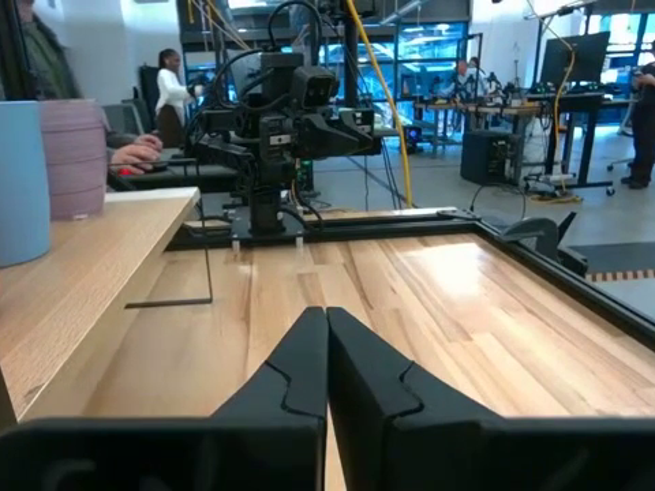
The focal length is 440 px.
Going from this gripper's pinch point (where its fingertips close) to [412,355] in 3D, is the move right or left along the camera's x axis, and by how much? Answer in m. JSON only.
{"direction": "right", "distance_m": 0.081}

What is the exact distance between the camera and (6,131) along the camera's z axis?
24.8 centimetres

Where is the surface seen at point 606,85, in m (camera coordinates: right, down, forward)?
(2.773, -1.602, 4.655)

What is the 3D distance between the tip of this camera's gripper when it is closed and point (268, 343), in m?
0.37

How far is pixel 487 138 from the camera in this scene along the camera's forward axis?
4.88 m

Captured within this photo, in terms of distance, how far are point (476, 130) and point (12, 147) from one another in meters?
5.19

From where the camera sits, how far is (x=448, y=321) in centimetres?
50.3

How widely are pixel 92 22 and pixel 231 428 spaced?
227.80 inches

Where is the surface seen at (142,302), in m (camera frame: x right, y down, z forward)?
(-0.240, 0.073, 0.552)

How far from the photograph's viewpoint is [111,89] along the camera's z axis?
4.82 metres

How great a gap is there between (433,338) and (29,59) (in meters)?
0.70

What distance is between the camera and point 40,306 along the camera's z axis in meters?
0.22

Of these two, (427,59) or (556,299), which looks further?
(427,59)

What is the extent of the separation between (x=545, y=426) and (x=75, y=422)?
1.50 inches

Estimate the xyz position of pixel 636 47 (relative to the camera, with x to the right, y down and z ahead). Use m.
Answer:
(3.136, -2.025, 4.784)

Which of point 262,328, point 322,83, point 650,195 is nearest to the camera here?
point 262,328

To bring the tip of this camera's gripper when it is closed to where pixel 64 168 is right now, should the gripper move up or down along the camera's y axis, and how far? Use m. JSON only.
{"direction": "up", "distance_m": 0.085}

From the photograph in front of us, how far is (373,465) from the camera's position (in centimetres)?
6.9

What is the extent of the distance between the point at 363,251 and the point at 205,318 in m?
0.30

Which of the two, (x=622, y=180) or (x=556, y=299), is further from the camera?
(x=622, y=180)

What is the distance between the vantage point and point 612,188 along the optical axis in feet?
15.67

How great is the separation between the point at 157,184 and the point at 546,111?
178.41 inches

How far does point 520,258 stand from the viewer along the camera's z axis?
673 millimetres

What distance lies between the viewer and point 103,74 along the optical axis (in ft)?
15.64

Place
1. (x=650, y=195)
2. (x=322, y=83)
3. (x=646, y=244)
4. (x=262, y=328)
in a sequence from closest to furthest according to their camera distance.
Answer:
(x=262, y=328)
(x=322, y=83)
(x=646, y=244)
(x=650, y=195)

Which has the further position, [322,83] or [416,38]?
[416,38]

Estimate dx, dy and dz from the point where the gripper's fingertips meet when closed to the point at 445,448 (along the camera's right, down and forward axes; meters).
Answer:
(0.011, 0.002, -0.063)
